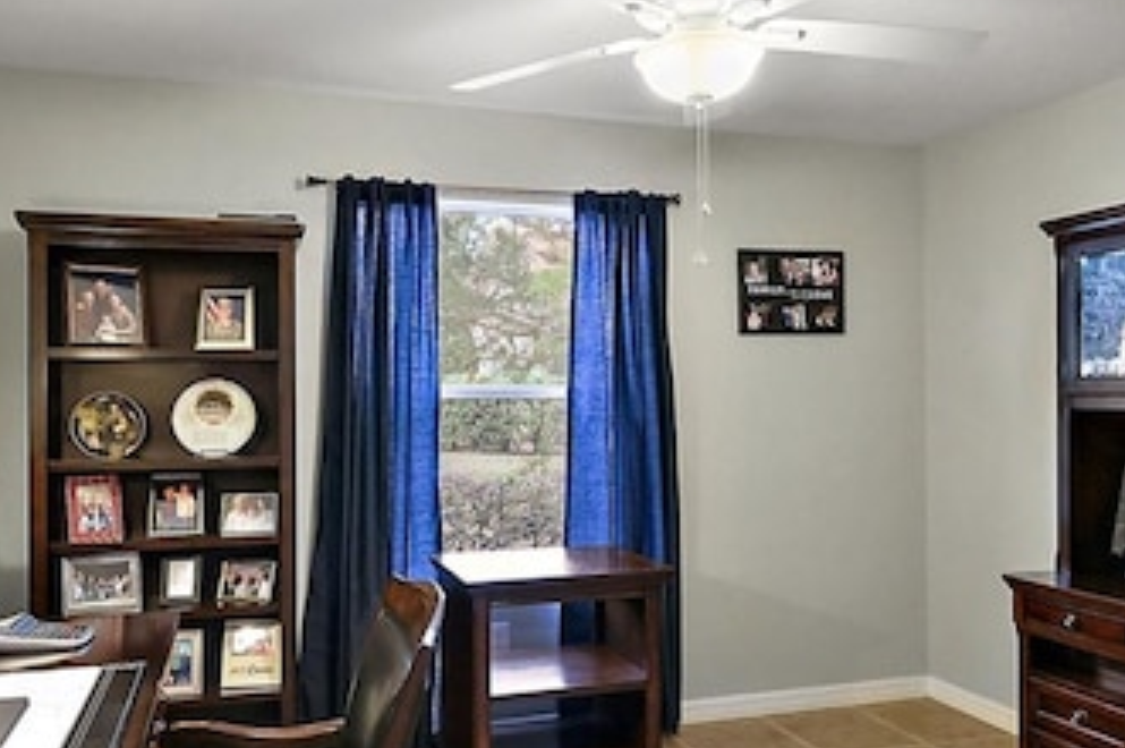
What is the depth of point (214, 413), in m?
3.664
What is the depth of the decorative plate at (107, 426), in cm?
355.9
